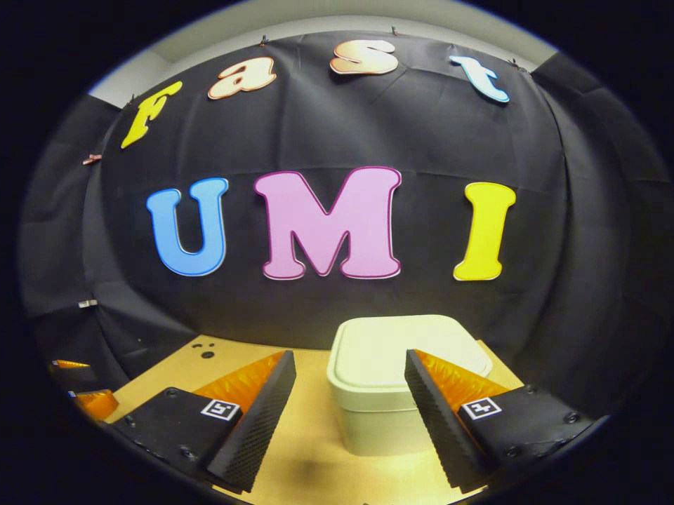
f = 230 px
Q: camera to the surface at [319, 164] distance pls
Options: 102.9 centimetres | 48.4 centimetres | 218.7 centimetres | 465.0 centimetres
A: 48.4 centimetres
Q: how far behind the surface at [442, 367], depth-wise, is the surface at [217, 336]?
Options: 64.3 centimetres | 211.2 centimetres | 116.6 centimetres | 35.5 centimetres
A: 64.3 centimetres
Q: Along the viewing direction, how far away is the surface at [340, 384]?
Options: 12.8 centimetres | 19.7 centimetres
A: 19.7 centimetres
Q: Determine whether the surface at [316, 428] is positioned farther from the camera than the surface at [241, 303].
Options: No | Yes
A: No
Q: i need the depth for the surface at [347, 409]
Options: 27.9 centimetres | 18.8 centimetres
A: 18.8 centimetres
Q: Determine the distance from the surface at [442, 367] to the surface at [347, 409].
Options: 25.8 centimetres | 15.4 centimetres
A: 15.4 centimetres
Q: How distant is the surface at [316, 428] from the surface at [319, 164]?
Options: 44.2 centimetres | 67.4 centimetres | 29.0 centimetres
A: 67.4 centimetres
